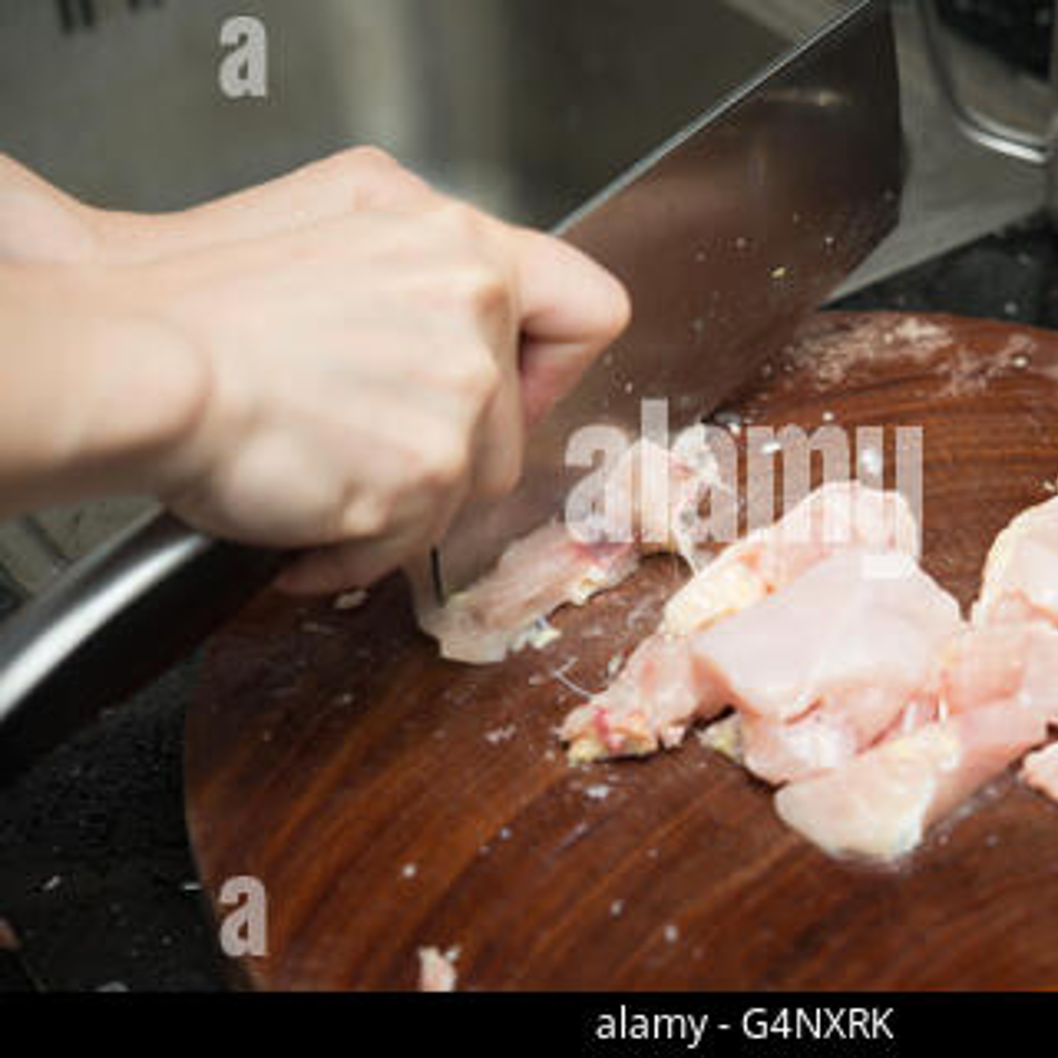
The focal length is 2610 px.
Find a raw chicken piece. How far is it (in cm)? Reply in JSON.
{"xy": [738, 593], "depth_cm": 62.7}
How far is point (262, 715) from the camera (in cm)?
60.6
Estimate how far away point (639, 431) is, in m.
0.661
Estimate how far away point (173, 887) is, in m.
0.596
